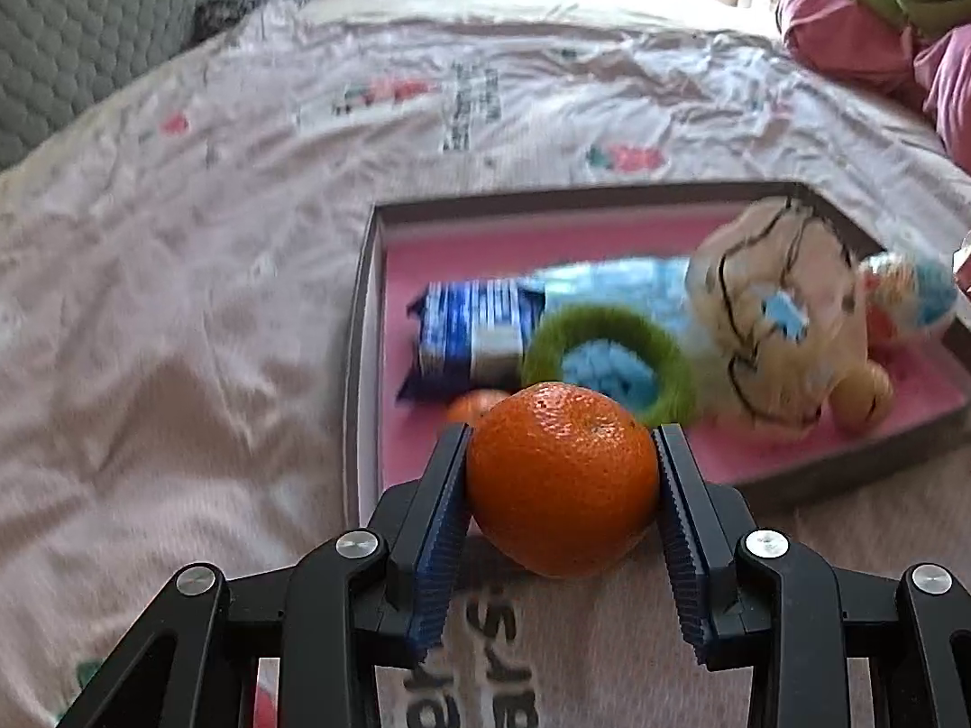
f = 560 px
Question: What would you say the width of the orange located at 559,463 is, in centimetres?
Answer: Something like 3.8 cm.

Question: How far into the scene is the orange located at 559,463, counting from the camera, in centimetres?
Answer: 9.6 cm.

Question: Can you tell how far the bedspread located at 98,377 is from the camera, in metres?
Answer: 0.207 m from the camera.

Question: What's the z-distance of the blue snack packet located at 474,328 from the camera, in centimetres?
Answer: The blue snack packet located at 474,328 sits about 23.9 cm away.

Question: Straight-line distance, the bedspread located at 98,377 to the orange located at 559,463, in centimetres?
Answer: My estimate is 26.4 cm.

